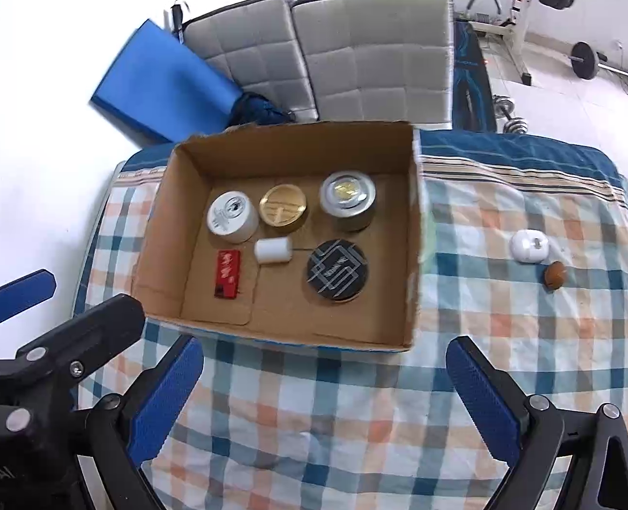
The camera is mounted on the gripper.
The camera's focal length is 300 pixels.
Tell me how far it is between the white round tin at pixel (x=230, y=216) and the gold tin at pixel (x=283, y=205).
Straight line: 0.076 metres.

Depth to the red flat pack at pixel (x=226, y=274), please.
About 0.413 metres from the camera.

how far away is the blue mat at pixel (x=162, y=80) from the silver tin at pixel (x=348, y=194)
Approximately 0.688 metres.

